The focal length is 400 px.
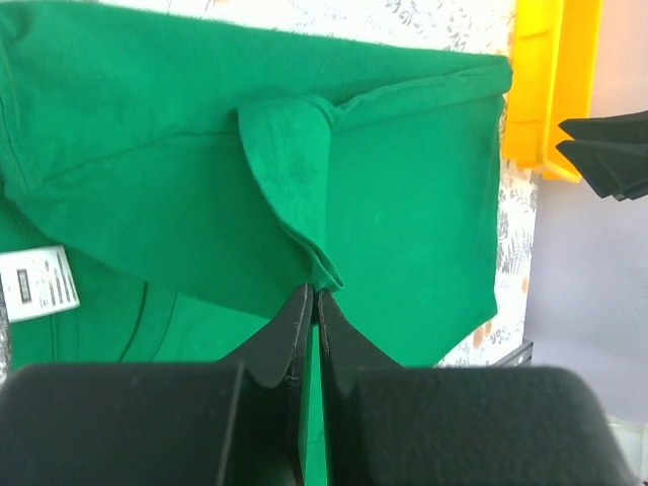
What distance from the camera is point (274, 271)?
0.213m

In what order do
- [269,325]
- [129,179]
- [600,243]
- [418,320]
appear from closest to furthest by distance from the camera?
[269,325]
[129,179]
[418,320]
[600,243]

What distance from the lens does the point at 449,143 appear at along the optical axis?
470mm

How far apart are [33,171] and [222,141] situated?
9.9 cm

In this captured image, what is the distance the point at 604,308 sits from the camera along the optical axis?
28.44 inches

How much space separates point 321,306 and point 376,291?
283 mm

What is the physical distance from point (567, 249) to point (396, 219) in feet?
1.734

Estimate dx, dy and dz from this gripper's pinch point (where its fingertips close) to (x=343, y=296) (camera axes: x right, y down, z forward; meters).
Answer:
(0.026, 0.026, 0.209)

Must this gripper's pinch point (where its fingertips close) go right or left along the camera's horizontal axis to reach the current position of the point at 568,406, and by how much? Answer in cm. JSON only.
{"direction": "right", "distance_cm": 2.1}

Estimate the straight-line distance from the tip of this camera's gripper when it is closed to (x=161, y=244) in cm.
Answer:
10.9

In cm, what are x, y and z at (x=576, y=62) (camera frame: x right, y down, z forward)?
(47.5, -33.6, 71.5)

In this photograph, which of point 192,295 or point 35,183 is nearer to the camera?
point 35,183

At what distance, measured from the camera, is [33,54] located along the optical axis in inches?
7.00

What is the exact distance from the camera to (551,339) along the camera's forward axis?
0.787 m

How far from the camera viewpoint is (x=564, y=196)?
2.454 feet

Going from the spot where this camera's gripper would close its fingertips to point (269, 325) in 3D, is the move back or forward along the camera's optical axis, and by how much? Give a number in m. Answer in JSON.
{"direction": "back", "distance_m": 0.048}

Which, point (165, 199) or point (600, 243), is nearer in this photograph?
point (165, 199)

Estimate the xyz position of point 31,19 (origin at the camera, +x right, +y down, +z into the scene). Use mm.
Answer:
(-127, -102, 176)

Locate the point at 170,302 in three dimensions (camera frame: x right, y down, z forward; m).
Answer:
(-0.087, 0.033, 0.238)

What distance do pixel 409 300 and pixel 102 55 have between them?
35.7 cm

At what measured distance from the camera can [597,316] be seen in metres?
0.731

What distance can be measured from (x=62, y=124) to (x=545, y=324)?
2.842 ft

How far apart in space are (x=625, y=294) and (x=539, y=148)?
354mm

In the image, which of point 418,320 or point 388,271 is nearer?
point 388,271

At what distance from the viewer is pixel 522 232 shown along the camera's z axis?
709 mm

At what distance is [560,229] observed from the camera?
75.6cm

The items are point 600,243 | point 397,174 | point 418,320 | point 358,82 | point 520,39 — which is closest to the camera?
point 358,82
